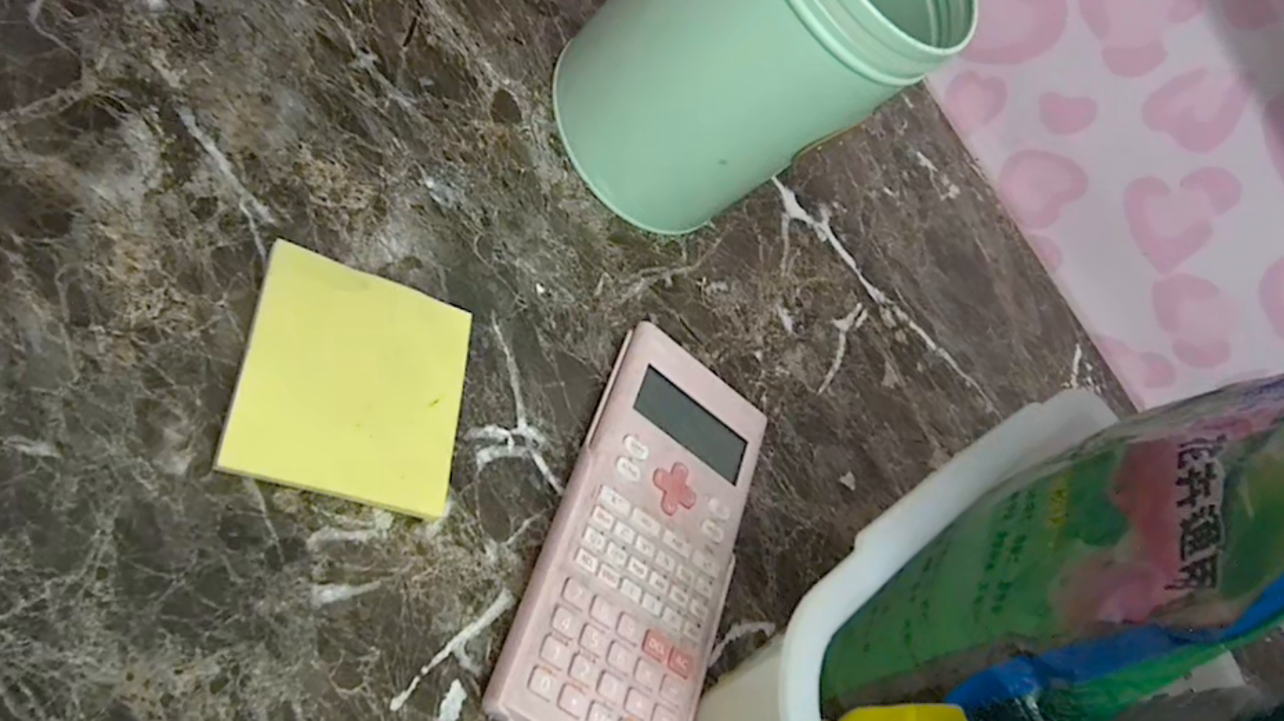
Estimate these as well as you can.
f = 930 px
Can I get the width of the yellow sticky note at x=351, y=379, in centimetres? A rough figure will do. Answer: ~7 cm
